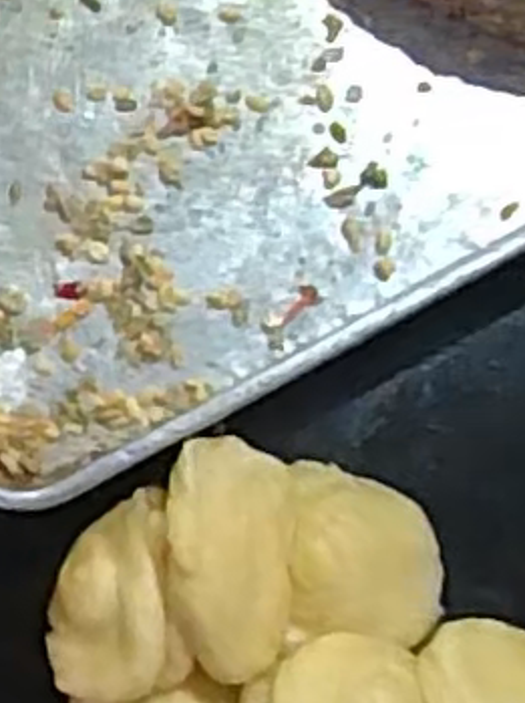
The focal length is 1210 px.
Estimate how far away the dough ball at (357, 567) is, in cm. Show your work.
Opposite edges: (323, 463), (323, 636)
True size ≈ 7.1 cm
Size in the image = 636 − 463 = 173 px
Depth = focal length × true size / size in the image = 1210 × 7.1 / 173 = 49.7 cm
